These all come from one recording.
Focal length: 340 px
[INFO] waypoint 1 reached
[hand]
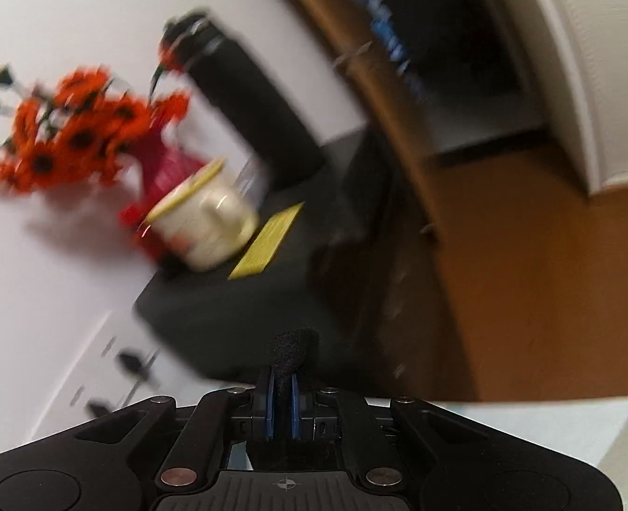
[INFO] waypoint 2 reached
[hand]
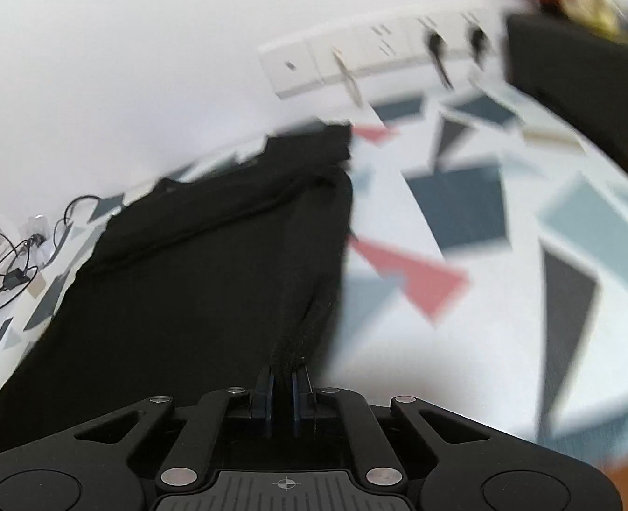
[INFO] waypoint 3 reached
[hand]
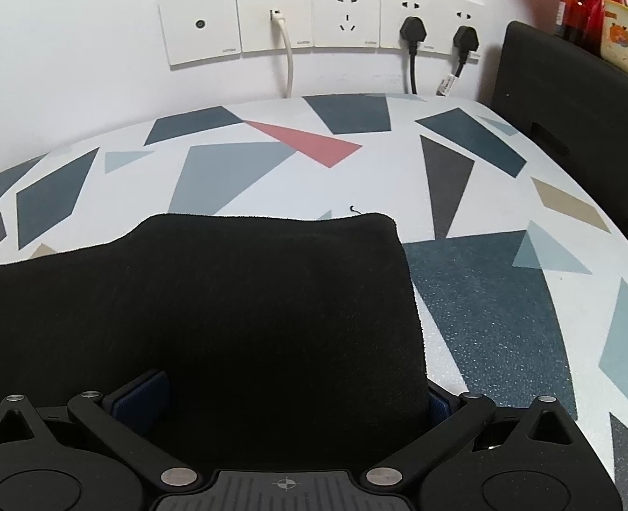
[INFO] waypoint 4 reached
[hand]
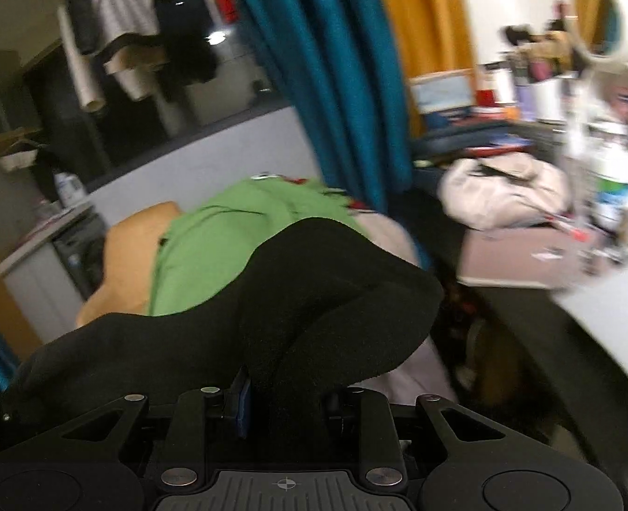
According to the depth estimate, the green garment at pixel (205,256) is 52.9 cm from the camera.
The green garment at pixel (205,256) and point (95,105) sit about 173.4 cm from each other.
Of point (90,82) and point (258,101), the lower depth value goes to point (90,82).
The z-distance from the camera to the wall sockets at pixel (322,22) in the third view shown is 34.8 cm.
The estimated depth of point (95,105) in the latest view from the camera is 157.9 cm.
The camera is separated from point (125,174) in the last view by 213.9 cm.
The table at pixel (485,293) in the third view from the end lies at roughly 23.1 cm from the camera.
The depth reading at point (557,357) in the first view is 86.1 cm.
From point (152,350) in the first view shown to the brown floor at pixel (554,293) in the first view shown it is 124.1 cm.
